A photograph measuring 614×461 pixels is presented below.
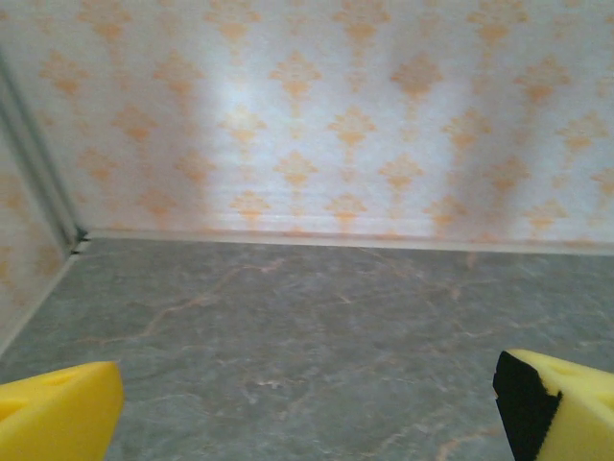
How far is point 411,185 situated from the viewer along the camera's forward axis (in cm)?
52.5

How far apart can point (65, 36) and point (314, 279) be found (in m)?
0.41

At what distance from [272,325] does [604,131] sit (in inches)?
18.49

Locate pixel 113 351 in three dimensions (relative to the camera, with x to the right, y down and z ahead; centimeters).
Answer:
(-20.5, 13.0, 40.7)

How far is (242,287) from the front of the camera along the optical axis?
0.48 m

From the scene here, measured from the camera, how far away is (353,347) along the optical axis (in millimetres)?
409

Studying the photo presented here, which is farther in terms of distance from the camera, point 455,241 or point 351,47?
point 455,241

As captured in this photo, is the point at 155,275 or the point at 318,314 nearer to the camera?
the point at 318,314

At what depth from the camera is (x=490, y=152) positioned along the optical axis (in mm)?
489

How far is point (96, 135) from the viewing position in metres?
0.51

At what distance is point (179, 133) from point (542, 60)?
0.44 m

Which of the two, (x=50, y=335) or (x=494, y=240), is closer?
(x=50, y=335)

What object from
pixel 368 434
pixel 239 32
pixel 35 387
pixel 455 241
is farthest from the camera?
pixel 455 241

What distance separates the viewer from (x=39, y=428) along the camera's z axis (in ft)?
0.22

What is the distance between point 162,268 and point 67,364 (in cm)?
15.7

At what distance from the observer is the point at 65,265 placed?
0.53 m

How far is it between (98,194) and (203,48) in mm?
280

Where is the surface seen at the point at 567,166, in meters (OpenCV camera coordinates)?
(0.350, -0.085, 0.493)

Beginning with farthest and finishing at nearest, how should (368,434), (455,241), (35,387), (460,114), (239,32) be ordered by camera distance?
(455,241) → (460,114) → (239,32) → (368,434) → (35,387)

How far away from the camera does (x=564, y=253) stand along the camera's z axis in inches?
20.83

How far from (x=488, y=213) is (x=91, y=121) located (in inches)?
22.24

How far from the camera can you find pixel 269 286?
48.1 centimetres

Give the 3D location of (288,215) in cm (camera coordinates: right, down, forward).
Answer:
(-2.1, -2.4, 56.8)
